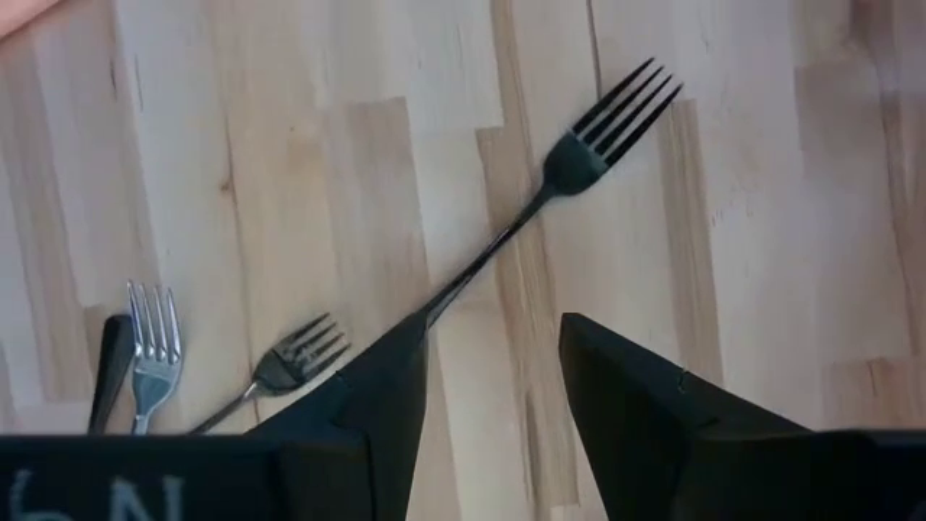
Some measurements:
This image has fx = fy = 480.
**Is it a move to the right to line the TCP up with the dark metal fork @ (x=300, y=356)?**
No

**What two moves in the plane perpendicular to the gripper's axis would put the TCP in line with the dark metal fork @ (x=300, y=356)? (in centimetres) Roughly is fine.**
9cm to the left, 7cm down

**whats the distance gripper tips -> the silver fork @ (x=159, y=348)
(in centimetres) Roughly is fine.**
20cm

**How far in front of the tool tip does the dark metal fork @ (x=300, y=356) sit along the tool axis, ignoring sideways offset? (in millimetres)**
101mm

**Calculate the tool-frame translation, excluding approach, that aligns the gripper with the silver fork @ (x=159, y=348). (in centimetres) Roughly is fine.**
16cm to the left, 7cm down

